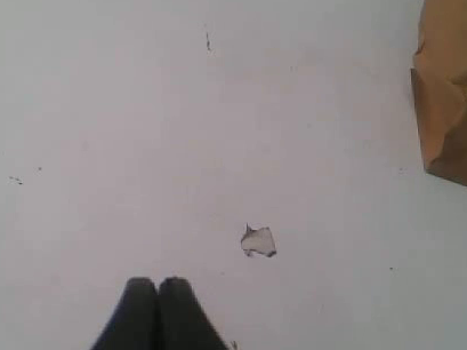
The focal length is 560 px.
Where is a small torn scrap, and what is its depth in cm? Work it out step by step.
Pixel: (257, 241)
Endpoints: (240, 240), (273, 240)
Size in pixels = 273 - 240 = 33 px
True size ≈ 2.0 cm
Distance from the camera = focal length × true size / size in pixels = 560 × 2.0 / 33 = 33.9 cm
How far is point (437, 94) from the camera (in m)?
0.395
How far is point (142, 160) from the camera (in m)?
0.351
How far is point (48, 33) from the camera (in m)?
0.438
